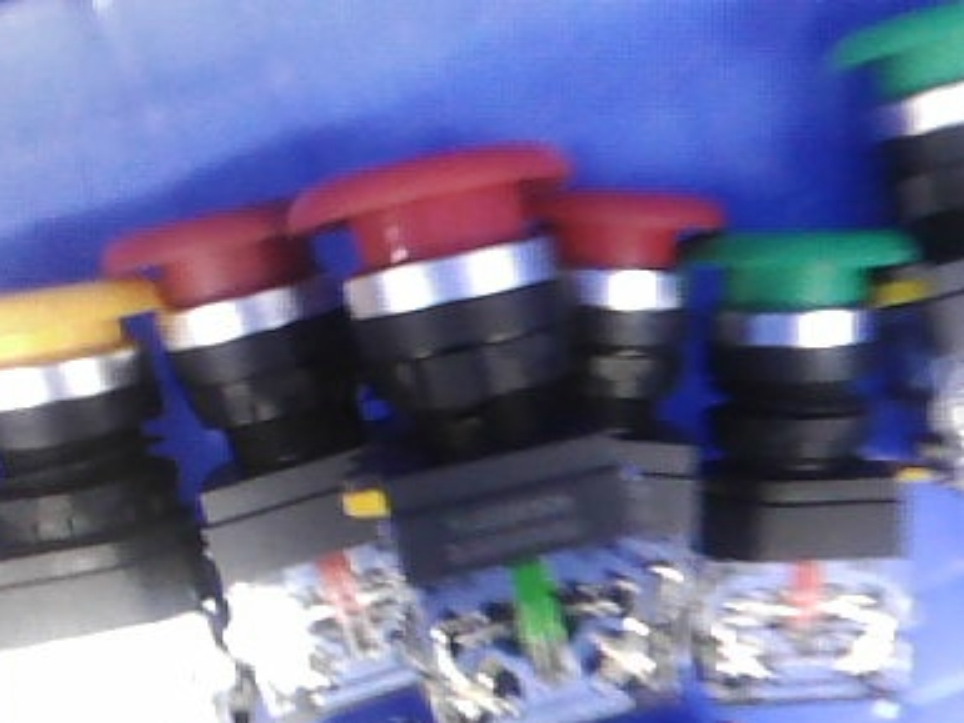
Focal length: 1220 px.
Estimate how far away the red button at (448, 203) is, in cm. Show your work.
Real size ≈ 3.6 cm
Endpoints: (298, 232), (561, 182)
Size in the image = √((561 − 298)² + (232 − 182)²) = 268 px
Distance from the camera = focal length × real size ÷ size in the image = 1220 × 3.6 ÷ 268 = 16.4 cm
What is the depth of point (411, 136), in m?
0.21
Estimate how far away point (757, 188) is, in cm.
21.7
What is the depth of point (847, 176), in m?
0.22
